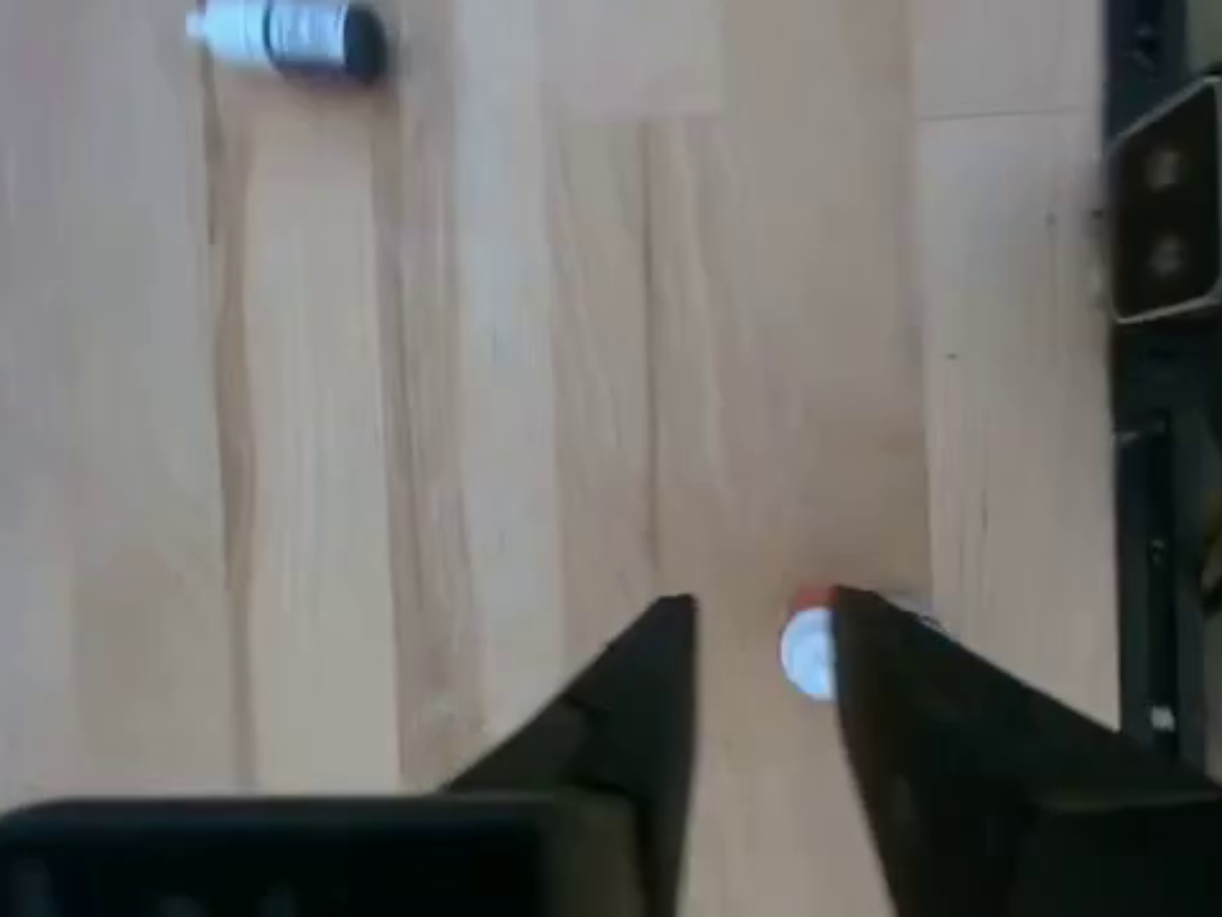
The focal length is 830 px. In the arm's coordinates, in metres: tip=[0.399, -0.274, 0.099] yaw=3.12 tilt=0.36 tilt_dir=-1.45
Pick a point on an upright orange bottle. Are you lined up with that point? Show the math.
Upright orange bottle: at (808, 653)
Where the gripper would land: (744, 546)
Gap right in the image ~ 0.012 m
Gap up in the image ~ -0.019 m
Image right, in the arm's axes = (cos(yaw), sin(yaw)) = (cos(3.12), sin(3.12)) = (-1.000, 0.022)
Image up, in the arm's axes = (-sin(yaw), cos(yaw)) = (-0.022, -1.000)
Move = gap right * image right + gap up * image up = 0.012 * (-1.000, 0.022) + (-0.019) * (-0.022, -1.000) = (-0.012, 0.019) m
Target = tip + move = (0.399, -0.274) + (-0.012, 0.019) = (0.387, -0.255) m
Length of the move = sqrt((-0.012)**2 + 0.019**2) = 0.022 m
Lined up (within 0.02 m)? 0.022 >= 0.02, so no
